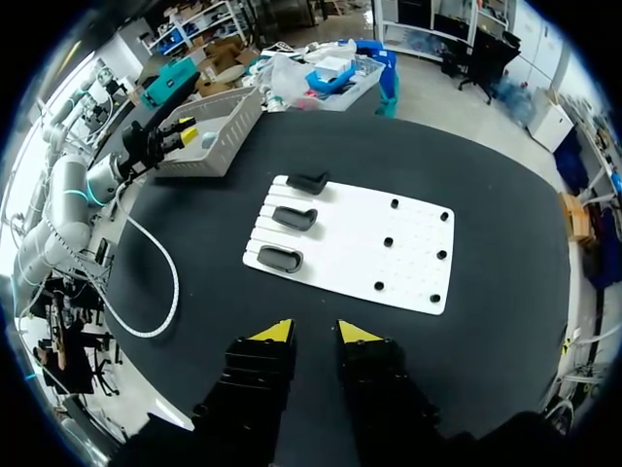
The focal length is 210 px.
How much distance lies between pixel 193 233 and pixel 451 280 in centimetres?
44.6

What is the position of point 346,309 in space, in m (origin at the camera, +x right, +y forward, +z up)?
(0.041, 0.261, -0.087)

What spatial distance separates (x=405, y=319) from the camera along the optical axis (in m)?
0.241

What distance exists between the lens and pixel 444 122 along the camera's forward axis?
1.259 metres

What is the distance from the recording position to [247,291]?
292mm

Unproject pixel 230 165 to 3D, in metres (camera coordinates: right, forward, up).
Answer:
(-0.178, 0.384, 0.165)

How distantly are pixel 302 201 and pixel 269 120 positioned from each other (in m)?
0.265

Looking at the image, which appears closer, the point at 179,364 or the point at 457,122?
the point at 179,364

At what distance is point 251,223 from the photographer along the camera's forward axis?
1.074ft

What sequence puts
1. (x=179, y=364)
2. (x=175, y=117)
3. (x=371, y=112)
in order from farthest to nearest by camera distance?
(x=371, y=112) → (x=175, y=117) → (x=179, y=364)

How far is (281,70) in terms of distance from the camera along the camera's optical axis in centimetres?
70.9

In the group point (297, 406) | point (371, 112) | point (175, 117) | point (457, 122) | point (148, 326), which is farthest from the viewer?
point (457, 122)

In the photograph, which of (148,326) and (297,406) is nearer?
(297,406)

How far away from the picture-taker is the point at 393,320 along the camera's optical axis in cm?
24.5

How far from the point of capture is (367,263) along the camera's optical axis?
0.875ft

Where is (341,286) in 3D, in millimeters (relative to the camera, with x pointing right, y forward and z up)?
(34, 264, -55)

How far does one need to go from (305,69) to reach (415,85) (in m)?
1.563

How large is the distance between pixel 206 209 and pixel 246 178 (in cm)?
10.0

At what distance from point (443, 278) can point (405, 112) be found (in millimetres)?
1698

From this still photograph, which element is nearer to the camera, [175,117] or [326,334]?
[326,334]

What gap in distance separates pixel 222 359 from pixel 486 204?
515 mm

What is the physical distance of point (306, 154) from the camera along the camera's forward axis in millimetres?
353

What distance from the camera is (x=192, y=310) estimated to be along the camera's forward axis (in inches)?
11.74
